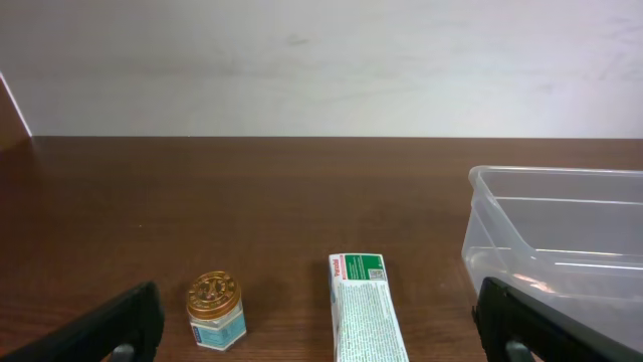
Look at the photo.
Operator: does the container at (555, 236) fall within 10 inches of gripper tips
Robot: No.
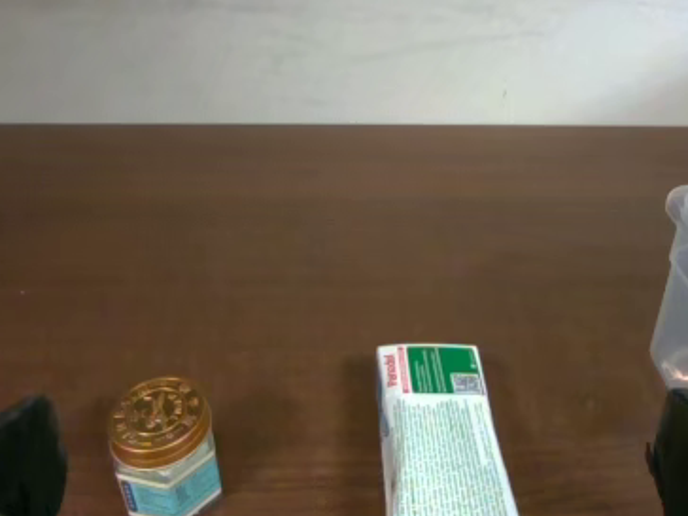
Operator: does the small jar fall within 3.6 inches of gripper tips
Robot: No.
